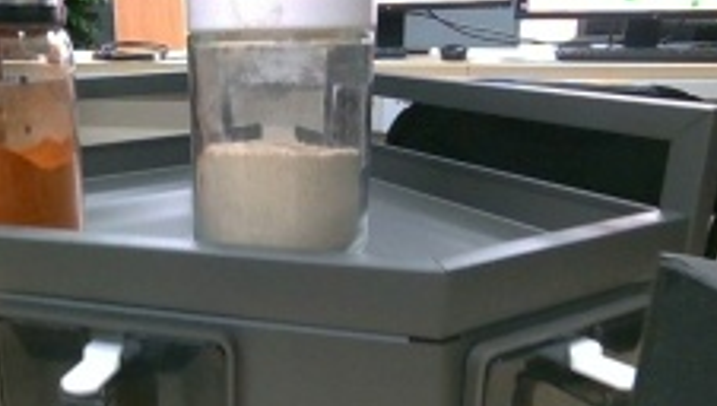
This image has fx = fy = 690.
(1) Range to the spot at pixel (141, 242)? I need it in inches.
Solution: 7.9 inches or so.
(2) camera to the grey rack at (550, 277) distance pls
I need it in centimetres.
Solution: It's 21.3 centimetres away.
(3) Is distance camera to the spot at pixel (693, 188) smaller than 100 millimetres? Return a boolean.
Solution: False
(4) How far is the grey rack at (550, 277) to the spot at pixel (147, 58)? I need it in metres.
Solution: Just about 1.653 metres.
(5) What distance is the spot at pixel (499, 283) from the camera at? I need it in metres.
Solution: Its depth is about 0.200 metres.
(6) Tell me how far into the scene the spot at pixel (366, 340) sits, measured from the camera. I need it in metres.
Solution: Looks like 0.193 metres.
